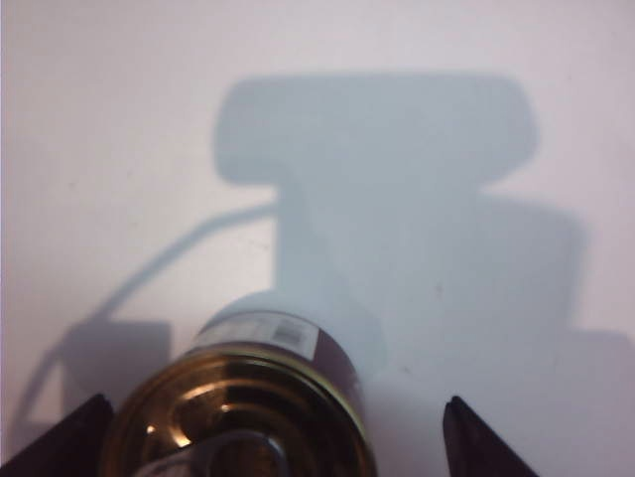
* **the gold lid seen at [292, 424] observed depth:** 9.3 cm
